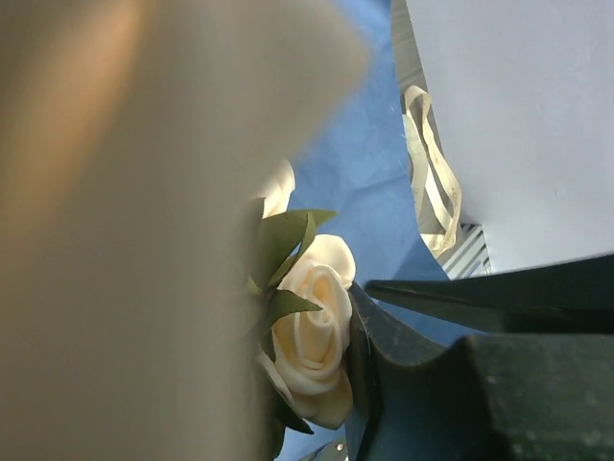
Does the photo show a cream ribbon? yep
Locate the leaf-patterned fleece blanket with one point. no leaf-patterned fleece blanket in this image
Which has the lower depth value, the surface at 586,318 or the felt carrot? not in view
